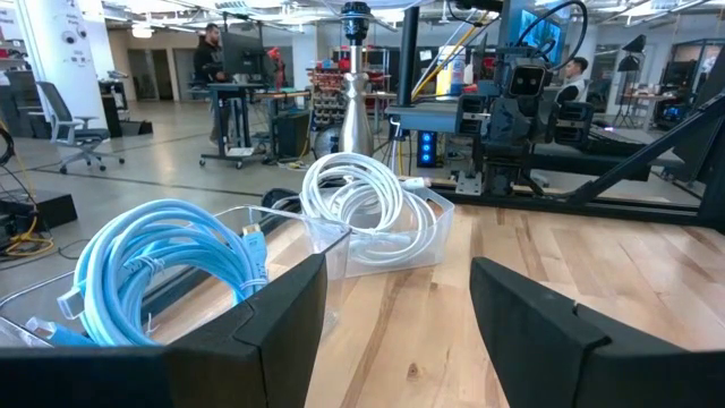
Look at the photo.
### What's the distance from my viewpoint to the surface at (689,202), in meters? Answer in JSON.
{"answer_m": 0.656}

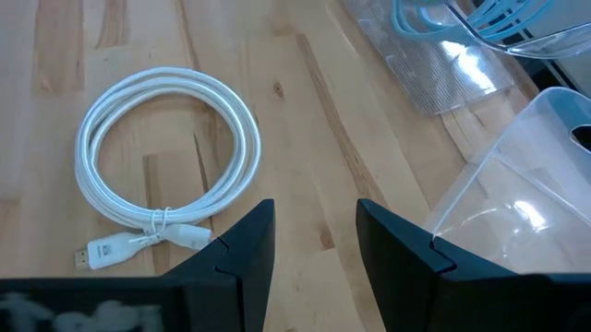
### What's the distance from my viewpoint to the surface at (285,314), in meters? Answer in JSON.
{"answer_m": 0.208}

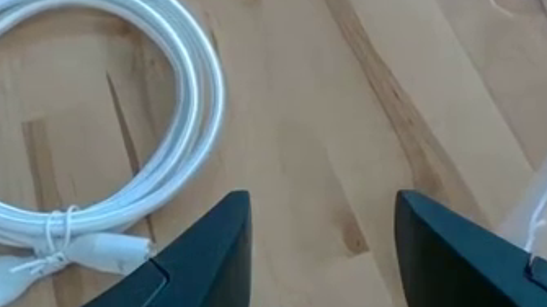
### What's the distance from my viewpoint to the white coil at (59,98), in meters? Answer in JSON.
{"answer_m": 0.257}

